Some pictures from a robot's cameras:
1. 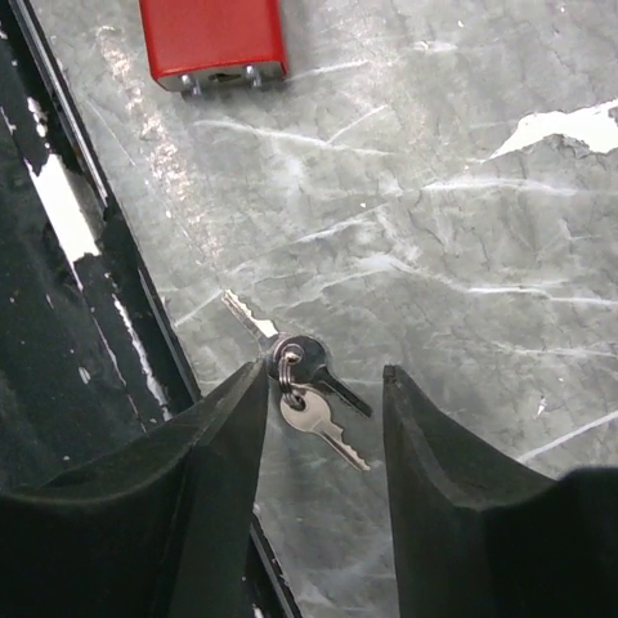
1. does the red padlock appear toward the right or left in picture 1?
left
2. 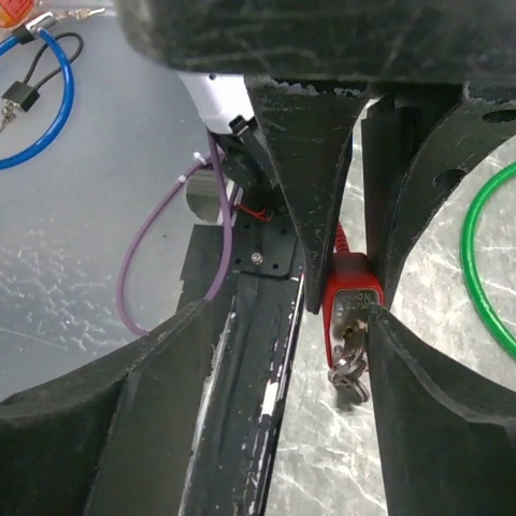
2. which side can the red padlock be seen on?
right
